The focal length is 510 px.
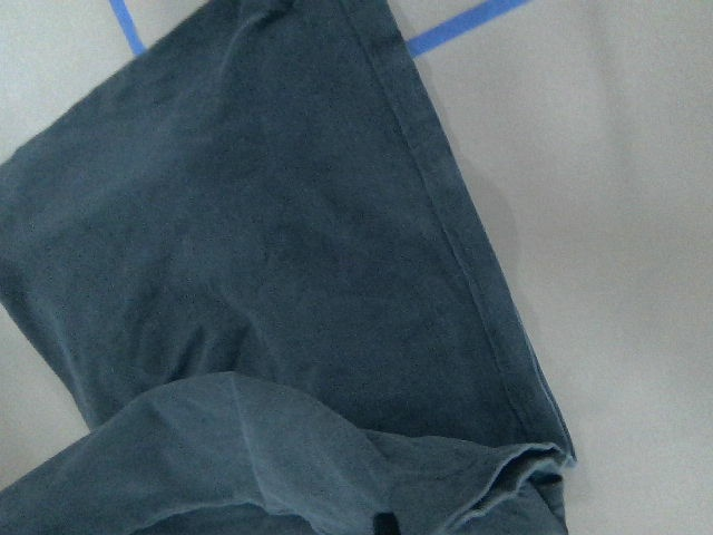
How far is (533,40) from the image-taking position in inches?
10.57

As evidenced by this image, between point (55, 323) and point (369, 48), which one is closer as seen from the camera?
point (369, 48)

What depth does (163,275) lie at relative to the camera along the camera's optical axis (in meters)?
0.369

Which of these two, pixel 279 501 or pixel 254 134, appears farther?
pixel 254 134

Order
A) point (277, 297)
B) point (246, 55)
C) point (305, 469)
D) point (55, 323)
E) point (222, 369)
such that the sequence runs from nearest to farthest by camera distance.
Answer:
point (305, 469), point (246, 55), point (277, 297), point (222, 369), point (55, 323)

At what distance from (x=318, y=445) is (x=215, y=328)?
0.159 metres

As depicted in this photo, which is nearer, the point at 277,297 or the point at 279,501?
the point at 279,501

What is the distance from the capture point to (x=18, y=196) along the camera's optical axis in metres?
0.382

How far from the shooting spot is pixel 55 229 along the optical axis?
15.04 inches

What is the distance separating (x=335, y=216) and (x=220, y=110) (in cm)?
9.8

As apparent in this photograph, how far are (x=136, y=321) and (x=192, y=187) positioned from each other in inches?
4.51

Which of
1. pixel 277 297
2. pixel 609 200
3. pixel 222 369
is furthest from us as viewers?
pixel 222 369

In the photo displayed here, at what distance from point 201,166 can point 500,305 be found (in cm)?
20.9

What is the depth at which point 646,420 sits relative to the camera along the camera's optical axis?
0.994ft

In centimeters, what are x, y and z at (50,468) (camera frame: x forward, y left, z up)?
(29.0, 17.4, -11.5)

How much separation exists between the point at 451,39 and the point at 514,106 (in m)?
0.050

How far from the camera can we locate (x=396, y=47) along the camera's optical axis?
0.282m

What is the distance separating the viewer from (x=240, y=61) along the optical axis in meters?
0.310

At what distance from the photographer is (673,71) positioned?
0.255 metres

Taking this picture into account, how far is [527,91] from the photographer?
276 mm

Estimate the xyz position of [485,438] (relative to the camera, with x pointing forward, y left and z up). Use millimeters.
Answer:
(325, -80, -109)

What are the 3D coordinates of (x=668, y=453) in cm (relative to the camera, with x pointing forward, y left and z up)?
(30.4, -18.4, -11.1)

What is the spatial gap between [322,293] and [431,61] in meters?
0.154
